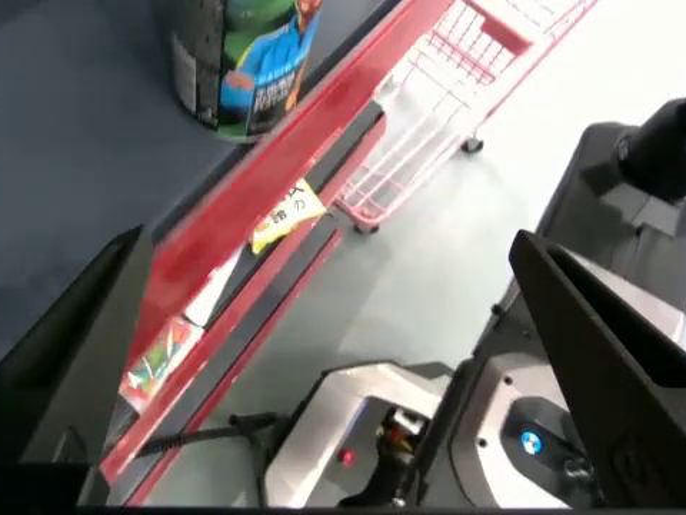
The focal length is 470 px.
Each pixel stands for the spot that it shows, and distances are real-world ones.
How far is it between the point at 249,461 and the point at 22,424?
3.647 feet

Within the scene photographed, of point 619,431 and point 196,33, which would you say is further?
point 196,33

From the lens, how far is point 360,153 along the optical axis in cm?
81.0

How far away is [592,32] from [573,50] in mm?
182

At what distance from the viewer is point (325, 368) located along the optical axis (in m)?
1.211

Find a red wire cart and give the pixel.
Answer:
(458, 86)

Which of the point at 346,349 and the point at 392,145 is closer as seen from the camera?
the point at 346,349

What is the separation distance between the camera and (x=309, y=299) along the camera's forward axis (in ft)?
4.117

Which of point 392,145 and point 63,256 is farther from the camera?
point 392,145

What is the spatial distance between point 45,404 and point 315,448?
910 mm

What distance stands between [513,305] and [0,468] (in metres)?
0.458

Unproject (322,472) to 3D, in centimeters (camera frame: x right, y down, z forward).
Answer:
(-4.3, 41.8, 90.1)

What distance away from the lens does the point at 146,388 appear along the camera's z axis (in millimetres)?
530

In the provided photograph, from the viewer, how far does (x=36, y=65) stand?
22.3 centimetres

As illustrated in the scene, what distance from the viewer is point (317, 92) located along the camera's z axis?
26.9 cm

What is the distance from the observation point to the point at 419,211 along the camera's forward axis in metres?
1.474

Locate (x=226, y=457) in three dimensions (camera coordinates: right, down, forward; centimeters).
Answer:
(-27.1, 46.2, 105.2)

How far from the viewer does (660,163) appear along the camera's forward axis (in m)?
0.494
